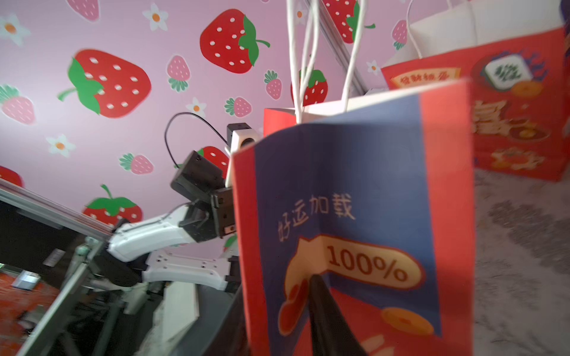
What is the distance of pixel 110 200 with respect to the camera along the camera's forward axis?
663 mm

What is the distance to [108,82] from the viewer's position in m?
0.570

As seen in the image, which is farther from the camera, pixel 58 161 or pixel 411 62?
pixel 58 161

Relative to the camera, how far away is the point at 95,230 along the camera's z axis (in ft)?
2.176

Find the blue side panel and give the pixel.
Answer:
(339, 200)

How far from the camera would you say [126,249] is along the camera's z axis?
0.424 metres

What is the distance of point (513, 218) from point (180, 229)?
1.959 feet

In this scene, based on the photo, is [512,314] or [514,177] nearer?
[512,314]

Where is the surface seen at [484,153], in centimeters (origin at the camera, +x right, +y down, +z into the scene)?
(38.3, -3.7, 37.7)

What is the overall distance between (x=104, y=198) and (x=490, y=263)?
985 millimetres

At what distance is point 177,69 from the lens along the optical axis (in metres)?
0.619

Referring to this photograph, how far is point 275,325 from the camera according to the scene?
0.074m

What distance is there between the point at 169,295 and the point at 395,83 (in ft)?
3.464

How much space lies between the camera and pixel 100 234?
2.202ft

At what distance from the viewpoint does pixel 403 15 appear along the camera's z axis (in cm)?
53.4

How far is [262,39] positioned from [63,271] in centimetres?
103.2

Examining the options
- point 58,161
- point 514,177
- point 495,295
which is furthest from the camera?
point 58,161

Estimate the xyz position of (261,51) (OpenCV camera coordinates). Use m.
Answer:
(-0.068, -0.397, 0.692)
